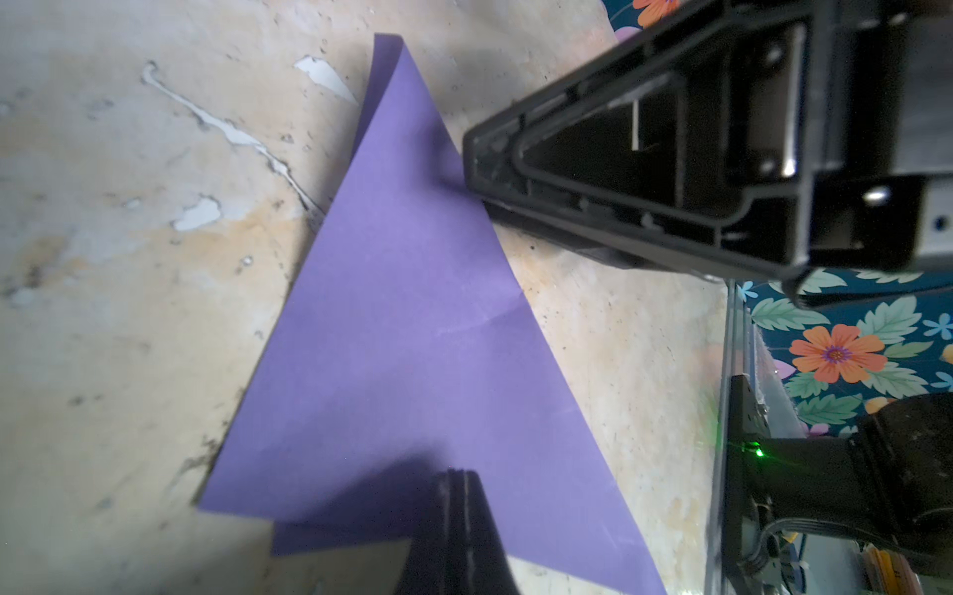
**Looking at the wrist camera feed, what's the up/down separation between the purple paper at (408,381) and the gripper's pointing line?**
up: 2.5 cm

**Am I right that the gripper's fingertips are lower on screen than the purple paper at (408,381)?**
yes

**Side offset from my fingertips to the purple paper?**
left: 1.6 cm

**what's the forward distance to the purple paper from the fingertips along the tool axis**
1.4 cm

